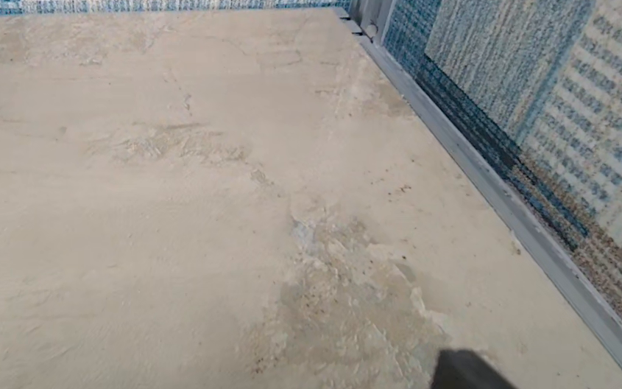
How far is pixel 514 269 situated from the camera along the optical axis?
0.310m

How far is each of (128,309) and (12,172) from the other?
0.112m

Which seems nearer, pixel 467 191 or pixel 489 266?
pixel 489 266

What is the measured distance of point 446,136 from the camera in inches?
15.37

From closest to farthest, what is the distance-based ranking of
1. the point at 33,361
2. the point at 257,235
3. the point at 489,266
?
1. the point at 33,361
2. the point at 257,235
3. the point at 489,266

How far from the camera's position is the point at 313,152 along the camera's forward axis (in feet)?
1.106

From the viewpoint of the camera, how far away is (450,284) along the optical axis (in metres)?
0.289

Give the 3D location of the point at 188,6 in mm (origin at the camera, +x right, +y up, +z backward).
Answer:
(-117, 167, -444)

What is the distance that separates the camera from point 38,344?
20.7cm

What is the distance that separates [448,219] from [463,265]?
0.032m

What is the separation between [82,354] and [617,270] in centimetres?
29.5

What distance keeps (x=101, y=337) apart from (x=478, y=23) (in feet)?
1.099

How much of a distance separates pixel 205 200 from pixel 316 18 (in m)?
0.261

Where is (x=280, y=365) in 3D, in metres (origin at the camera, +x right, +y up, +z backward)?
(-0.016, -0.067, -0.232)

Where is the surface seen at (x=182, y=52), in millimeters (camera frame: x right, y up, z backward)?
(-107, 109, -392)

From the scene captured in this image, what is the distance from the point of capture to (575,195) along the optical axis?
0.354 m

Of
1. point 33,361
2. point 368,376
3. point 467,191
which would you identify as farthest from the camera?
point 467,191

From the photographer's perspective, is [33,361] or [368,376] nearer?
[33,361]

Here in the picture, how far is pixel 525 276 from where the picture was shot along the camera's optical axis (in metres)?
0.309

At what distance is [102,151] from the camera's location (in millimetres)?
291

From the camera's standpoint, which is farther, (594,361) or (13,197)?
(594,361)

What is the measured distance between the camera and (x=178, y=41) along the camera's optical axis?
401 mm

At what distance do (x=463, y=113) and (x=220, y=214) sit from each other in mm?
235
